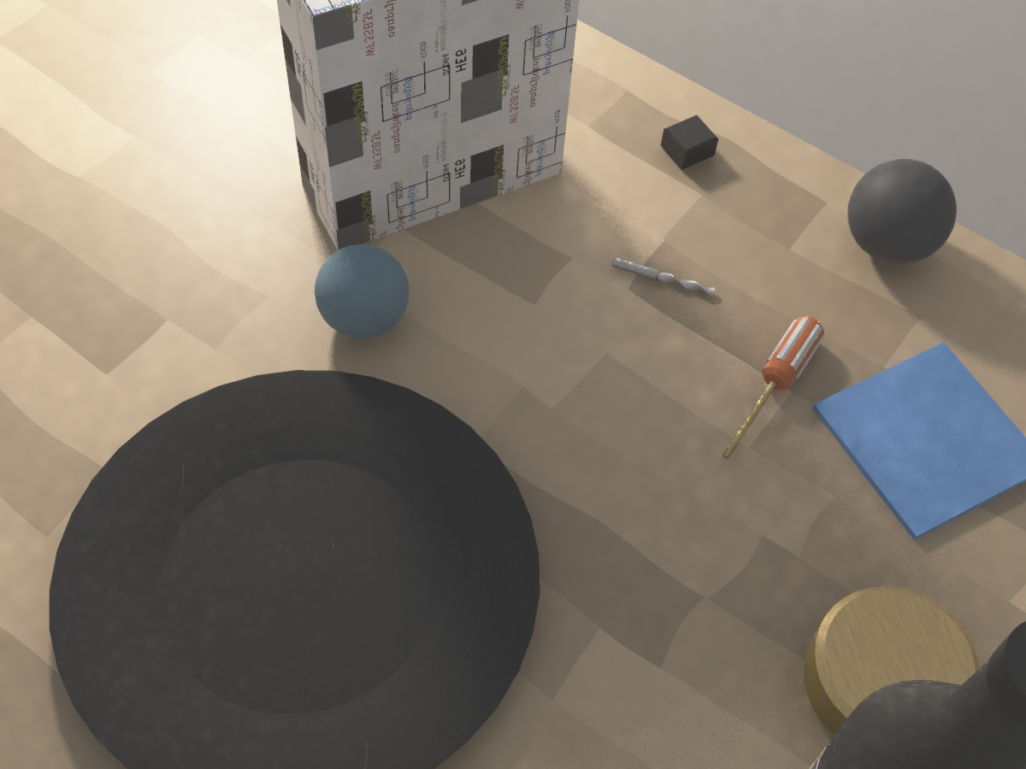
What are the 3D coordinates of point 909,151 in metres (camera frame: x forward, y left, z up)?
(1.199, -0.356, 0.209)

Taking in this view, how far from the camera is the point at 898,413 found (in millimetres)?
800

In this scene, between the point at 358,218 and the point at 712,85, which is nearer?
the point at 358,218

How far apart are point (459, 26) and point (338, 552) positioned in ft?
0.987

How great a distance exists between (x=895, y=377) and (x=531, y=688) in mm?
299

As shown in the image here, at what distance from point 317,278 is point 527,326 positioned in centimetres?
13.3

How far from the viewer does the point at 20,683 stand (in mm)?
694

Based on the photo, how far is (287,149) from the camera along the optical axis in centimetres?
90.3

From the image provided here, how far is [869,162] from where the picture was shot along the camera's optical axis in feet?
4.057

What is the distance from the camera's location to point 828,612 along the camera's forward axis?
700 mm

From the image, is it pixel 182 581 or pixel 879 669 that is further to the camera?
pixel 182 581

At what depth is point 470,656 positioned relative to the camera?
0.700m

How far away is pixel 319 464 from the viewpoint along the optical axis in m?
0.767

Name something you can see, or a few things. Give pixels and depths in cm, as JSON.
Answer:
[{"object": "plate", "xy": [295, 581], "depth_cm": 72.7}, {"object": "screwdriver", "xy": [784, 366], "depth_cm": 79.8}]

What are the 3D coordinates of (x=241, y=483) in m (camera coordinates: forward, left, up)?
(0.758, 0.154, -0.056)

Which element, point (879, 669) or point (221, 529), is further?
point (221, 529)

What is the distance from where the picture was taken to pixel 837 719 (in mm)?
678

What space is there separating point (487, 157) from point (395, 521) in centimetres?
24.8
